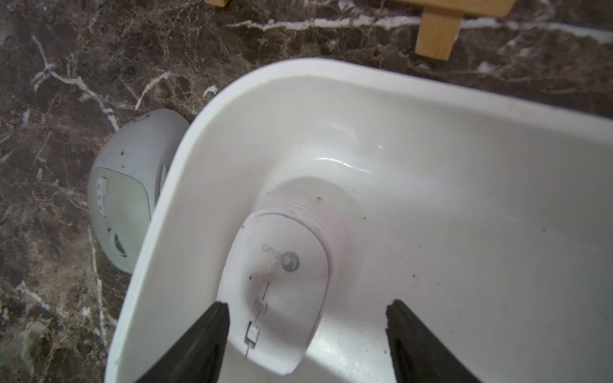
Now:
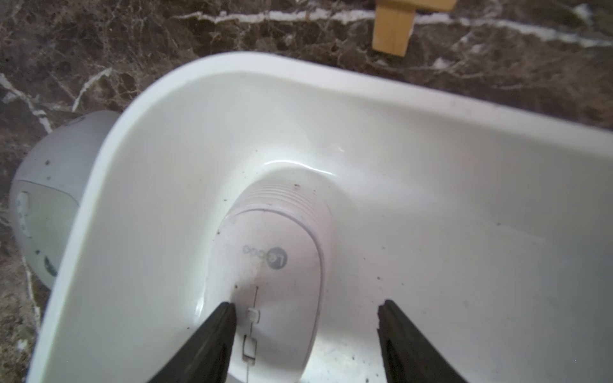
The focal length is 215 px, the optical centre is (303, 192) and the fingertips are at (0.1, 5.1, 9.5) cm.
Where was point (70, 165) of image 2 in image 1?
[140, 156]
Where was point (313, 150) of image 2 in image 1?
[354, 150]
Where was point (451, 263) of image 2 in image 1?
[489, 266]
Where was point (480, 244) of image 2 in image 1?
[522, 249]
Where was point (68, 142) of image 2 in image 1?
[138, 136]
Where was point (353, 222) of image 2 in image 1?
[388, 219]
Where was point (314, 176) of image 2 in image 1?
[351, 175]
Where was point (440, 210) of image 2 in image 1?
[481, 213]
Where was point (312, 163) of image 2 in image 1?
[351, 161]
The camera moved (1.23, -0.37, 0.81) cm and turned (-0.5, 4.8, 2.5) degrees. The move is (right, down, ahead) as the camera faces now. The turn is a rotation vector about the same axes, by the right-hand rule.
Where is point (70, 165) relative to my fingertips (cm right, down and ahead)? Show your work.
In image 1: (140, 156)
Lens distortion: small
Corrected for the turn = (140, 156) rotated by (0.5, -4.8, -2.5) degrees = (108, 159)
Disparity in x = 108 - 70 = 38 px
Pixels from centre = 108 - 303 = -195 px
Depth = (focal length * move right - pixels from centre * move ahead) / disparity = (215 * 1.23 - (-195) * 0.81) / 38 = (264.45 - (-157.95)) / 38 = 422.4 / 38 = 11.1 cm
Right of the camera = (x - centre x) * depth / focal length = (70 - 303) * 11.1 / 215 = -12.0 cm
Down from the camera = (y - centre y) * depth / focal length = (165 - 192) * 11.1 / 215 = -1.4 cm
Offset = (right, down, depth) - fingertips = (-12.0, -1.4, 11.1) - (0.1, 5.1, 9.5) = (-12.1, -6.5, 1.6) cm
Is that point where the fingertips would close? no
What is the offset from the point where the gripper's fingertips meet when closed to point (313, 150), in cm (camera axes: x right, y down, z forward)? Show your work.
In image 1: (354, 150)
Lens distortion: small
Corrected for the turn = (354, 150) rotated by (0.5, -4.8, -2.5) degrees = (333, 147)
Disparity in x = 333 - 313 = 20 px
Pixels from centre = 333 - 303 = 30 px
Depth = (focal length * move right - pixels from centre * move ahead) / disparity = (215 * 1.23 - 30 * 0.81) / 20 = (264.45 - 24.3) / 20 = 240.15 / 20 = 12.0 cm
Right of the camera ≈ 0.5 cm
Down from the camera ≈ -2.2 cm
Offset = (right, down, depth) - fingertips = (0.5, -2.2, 12.0) - (0.1, 5.1, 9.5) = (0.4, -7.3, 2.5) cm
Is that point where the fingertips would close? no
